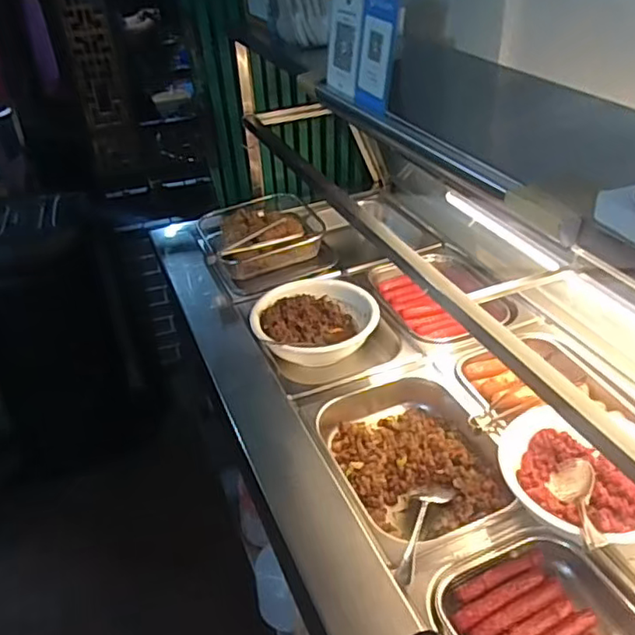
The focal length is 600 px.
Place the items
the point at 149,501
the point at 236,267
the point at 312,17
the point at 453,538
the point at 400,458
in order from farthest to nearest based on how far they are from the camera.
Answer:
the point at 149,501
the point at 236,267
the point at 312,17
the point at 400,458
the point at 453,538

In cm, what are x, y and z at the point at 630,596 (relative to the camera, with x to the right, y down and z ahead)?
(38.1, 34.0, 73.1)

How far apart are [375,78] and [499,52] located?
59.8 centimetres

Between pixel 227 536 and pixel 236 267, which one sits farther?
pixel 227 536

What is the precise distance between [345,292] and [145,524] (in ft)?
2.94

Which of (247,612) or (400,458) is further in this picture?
(247,612)

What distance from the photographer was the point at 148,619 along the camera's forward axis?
1540 millimetres

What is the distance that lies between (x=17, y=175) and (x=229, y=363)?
1.76 m

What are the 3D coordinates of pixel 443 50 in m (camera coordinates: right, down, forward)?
(0.297, -0.629, 1.418)

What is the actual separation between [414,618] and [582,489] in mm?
288

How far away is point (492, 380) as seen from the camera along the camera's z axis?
1072 millimetres

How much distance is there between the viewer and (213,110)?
157.9 cm

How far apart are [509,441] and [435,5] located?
105.5cm

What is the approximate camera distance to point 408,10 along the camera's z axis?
1.49 m

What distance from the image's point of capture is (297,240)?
143.0cm

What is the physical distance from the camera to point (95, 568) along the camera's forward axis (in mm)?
1571

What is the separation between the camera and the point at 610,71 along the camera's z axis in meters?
1.09

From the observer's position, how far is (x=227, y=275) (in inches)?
53.74

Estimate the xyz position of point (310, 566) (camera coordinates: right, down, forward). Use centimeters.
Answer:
(-0.9, 32.1, 77.5)

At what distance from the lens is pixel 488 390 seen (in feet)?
3.50

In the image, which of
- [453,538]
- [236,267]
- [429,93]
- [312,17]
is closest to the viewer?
[453,538]

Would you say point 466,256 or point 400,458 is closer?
point 400,458

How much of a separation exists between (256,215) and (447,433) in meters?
0.76
